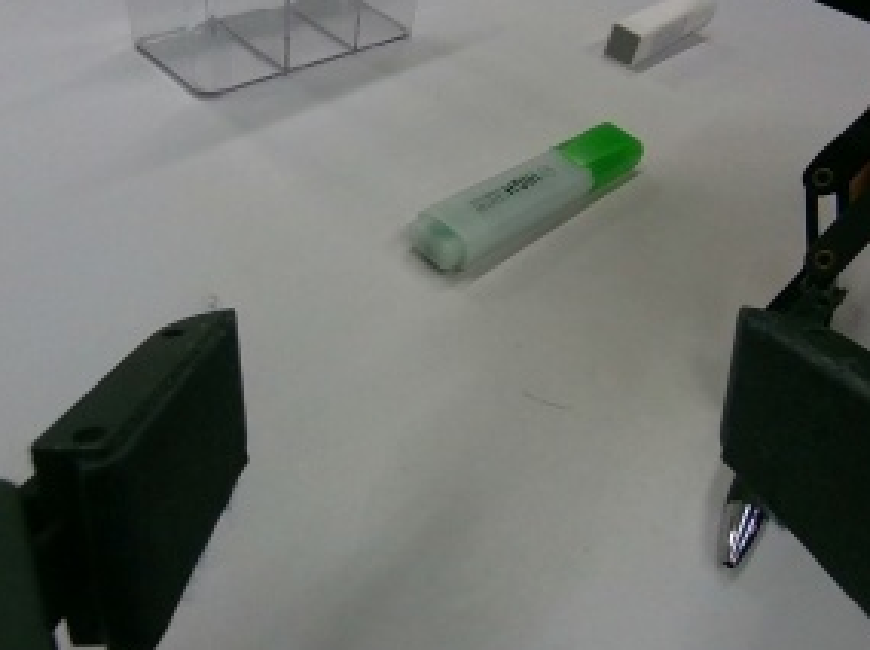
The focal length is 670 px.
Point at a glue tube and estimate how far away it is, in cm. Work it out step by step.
Position in the image: (520, 199)
Opposite edges: (513, 168), (542, 225)
Size in the image = √((542 − 513)² + (225 − 168)²) = 64 px
True size ≈ 2.4 cm
Distance from the camera = focal length × true size ÷ size in the image = 670 × 2.4 ÷ 64 = 25.1 cm
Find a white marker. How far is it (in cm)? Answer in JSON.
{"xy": [651, 32], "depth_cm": 35.3}
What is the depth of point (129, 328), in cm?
18.8
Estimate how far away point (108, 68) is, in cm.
28.1
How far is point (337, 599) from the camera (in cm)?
14.7
